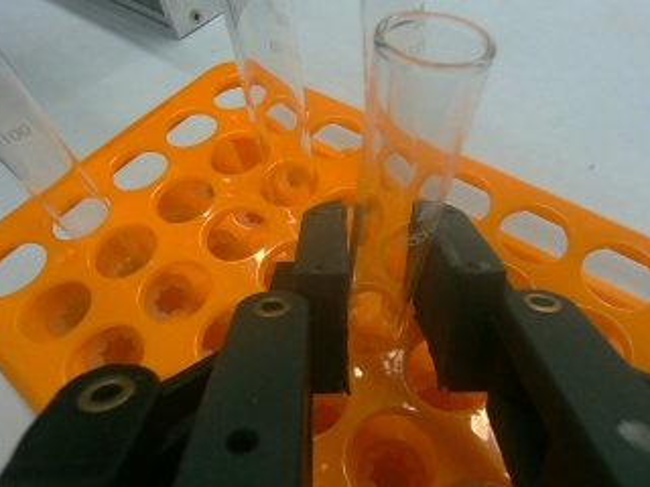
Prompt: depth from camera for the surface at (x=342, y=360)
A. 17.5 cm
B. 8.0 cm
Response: B

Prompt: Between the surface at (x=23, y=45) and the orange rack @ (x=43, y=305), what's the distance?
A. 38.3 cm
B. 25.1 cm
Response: B

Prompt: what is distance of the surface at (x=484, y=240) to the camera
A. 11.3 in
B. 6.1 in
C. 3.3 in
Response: C

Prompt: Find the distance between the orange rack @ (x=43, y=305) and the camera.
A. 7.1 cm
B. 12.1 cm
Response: B

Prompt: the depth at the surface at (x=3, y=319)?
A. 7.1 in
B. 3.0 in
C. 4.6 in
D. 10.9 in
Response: C

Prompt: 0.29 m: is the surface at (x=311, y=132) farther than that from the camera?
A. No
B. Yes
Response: A

